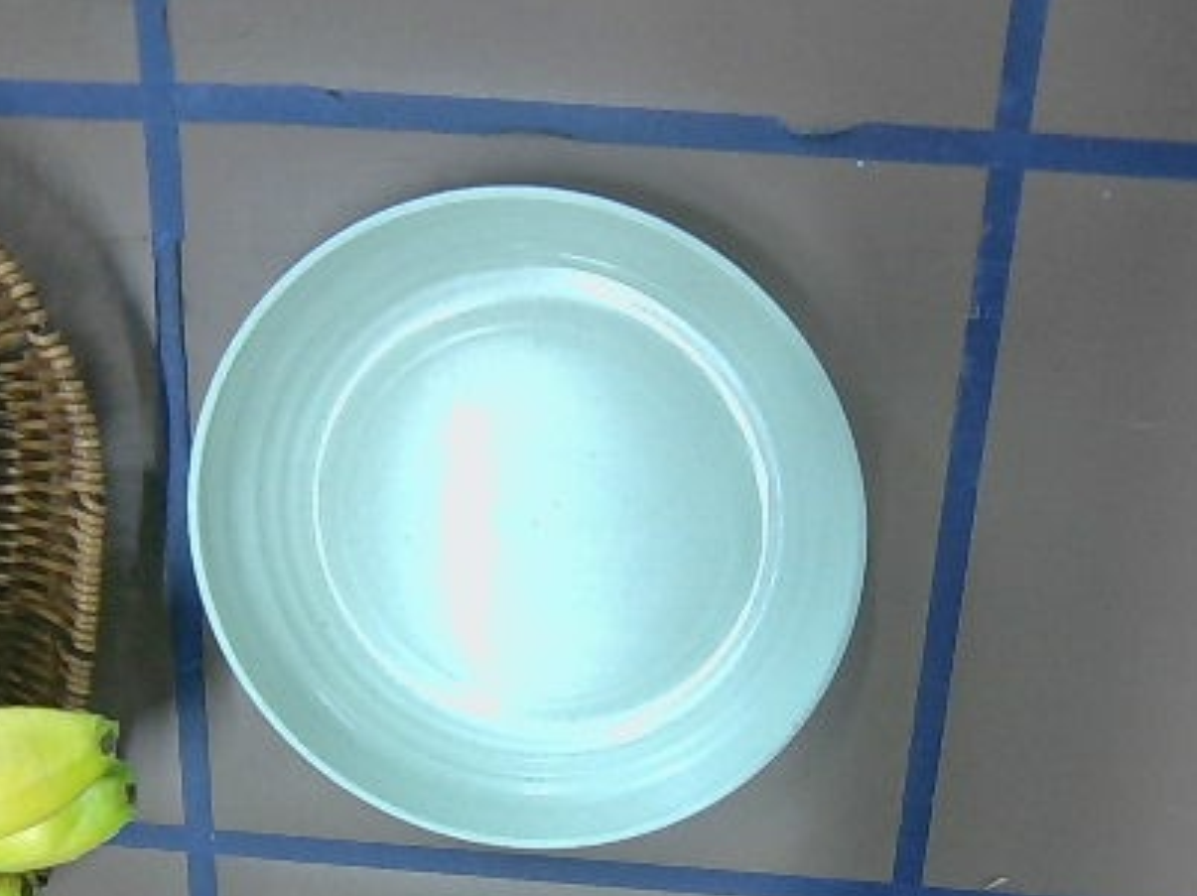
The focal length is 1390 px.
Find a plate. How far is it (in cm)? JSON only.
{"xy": [528, 513], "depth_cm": 42.0}
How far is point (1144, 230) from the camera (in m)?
0.39
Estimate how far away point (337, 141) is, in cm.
39.4
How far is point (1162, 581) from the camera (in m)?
0.42
